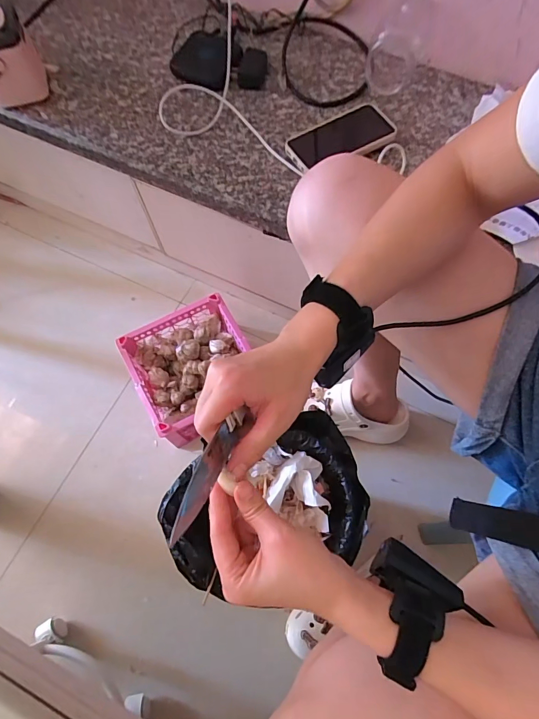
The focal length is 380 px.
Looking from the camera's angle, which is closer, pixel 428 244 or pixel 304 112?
pixel 428 244

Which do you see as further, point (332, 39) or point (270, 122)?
point (332, 39)

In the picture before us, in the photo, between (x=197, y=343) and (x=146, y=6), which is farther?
(x=146, y=6)

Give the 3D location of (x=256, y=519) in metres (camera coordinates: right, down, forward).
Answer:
(-0.009, 0.115, 0.250)

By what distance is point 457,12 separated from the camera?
2.216ft

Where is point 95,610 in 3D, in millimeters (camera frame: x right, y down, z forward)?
(-319, 463, 626)

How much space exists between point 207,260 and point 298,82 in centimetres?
33.1

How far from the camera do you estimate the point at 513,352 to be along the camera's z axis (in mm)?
364

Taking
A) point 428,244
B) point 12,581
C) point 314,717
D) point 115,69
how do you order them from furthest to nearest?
1. point 115,69
2. point 12,581
3. point 428,244
4. point 314,717

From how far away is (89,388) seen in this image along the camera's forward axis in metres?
0.839

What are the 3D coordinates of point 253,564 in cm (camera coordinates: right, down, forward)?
(-1.1, 14.4, 23.9)

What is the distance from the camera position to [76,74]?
76.2 centimetres

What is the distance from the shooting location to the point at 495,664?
210mm

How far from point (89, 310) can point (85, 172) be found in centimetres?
28.6

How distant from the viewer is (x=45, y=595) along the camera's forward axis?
0.634m

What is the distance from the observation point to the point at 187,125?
2.257 ft

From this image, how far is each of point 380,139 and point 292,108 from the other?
0.550 ft

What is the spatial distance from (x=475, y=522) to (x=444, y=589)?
0.110m

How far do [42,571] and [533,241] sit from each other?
0.976 metres

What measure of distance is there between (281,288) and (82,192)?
0.447 m

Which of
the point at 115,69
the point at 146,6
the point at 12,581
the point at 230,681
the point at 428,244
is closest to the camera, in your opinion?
the point at 428,244

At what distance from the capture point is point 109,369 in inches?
33.42

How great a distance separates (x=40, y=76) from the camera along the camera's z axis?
72.3cm
